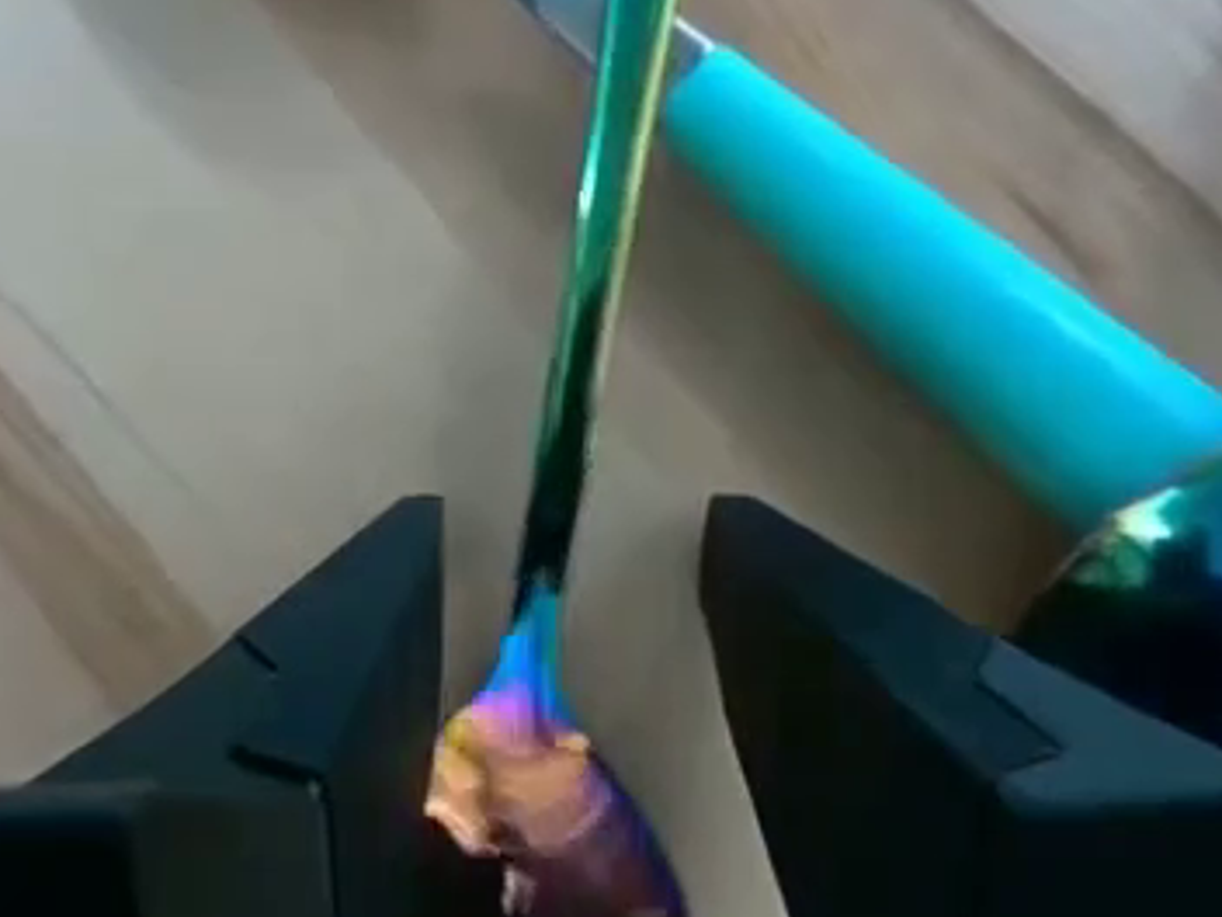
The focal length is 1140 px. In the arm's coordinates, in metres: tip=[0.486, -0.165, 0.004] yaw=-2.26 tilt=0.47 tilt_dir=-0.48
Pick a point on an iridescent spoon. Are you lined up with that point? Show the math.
Iridescent spoon: pixel (584, 269)
Spot straight below the gripper: (607, 560)
Error right in the picture ≈ -0.002 m
Error up in the picture ≈ 0.027 m
Picture right, in the arm's axes = (cos(yaw), sin(yaw)) = (cos(-2.26), sin(-2.26)) = (-0.636, -0.772)
Picture up, in the arm's axes = (-sin(yaw), cos(yaw)) = (0.772, -0.636)
Move = error right · picture right + error up · picture up = -0.002 · (-0.636, -0.772) + 0.027 · (0.772, -0.636) = (0.022, -0.016) m
Goal = tip + move = (0.486, -0.165) + (0.022, -0.016) = (0.508, -0.181) m
Length of the move = √(0.022² + (-0.016)²) = 0.027 m
Lined up (within 0.02 m)? 0.027 ≥ 0.02, so no
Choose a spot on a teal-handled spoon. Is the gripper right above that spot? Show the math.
Teal-handled spoon: pixel (883, 269)
Spot straight below the gripper: (607, 560)
Error right in the picture ≈ 0.025 m
Error up in the picture ≈ 0.027 m
Picture right, in the arm's axes = (cos(yaw), sin(yaw)) = (cos(-2.26), sin(-2.26)) = (-0.636, -0.772)
Picture up, in the arm's axes = (-sin(yaw), cos(yaw)) = (0.772, -0.636)
Move = error right · picture right + error up · picture up = 0.025 · (-0.636, -0.772) + 0.027 · (0.772, -0.636) = (0.005, -0.036) m
Goal = tip + move = (0.486, -0.165) + (0.005, -0.036) = (0.491, -0.201) m
Length of the move = √(0.005² + (-0.036)²) = 0.036 m
Lined up (within 0.02 m)? 0.036 ≥ 0.02, so no
